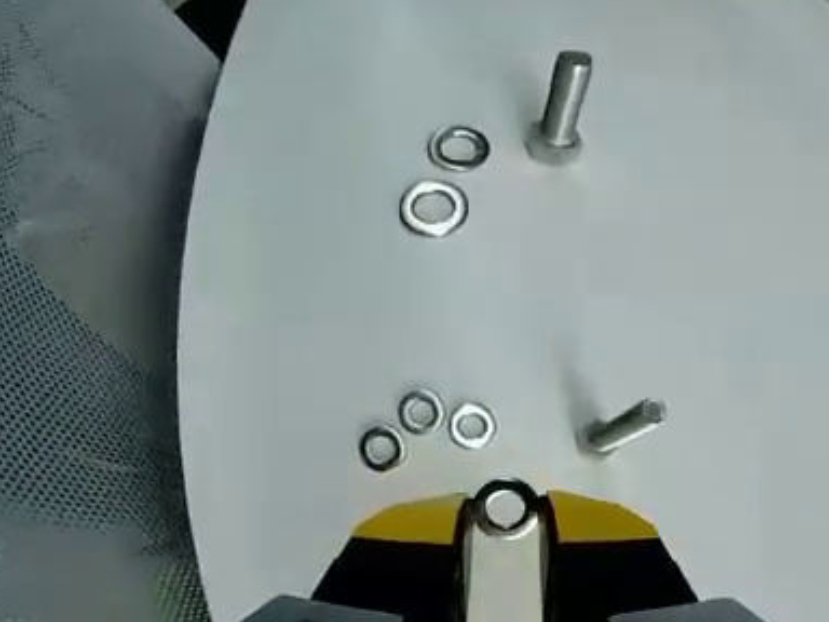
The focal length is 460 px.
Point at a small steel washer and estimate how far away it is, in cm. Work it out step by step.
Position in the image: (454, 132)
Edge pixels: (428, 149), (488, 149)
Size in the image = 488 - 428 = 60 px
Actual size: about 3.6 cm
Depth = focal length * actual size / size in the image = 460 * 3.6 / 60 = 27.6 cm
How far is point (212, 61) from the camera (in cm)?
29.4
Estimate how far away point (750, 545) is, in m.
0.17
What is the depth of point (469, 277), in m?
0.22
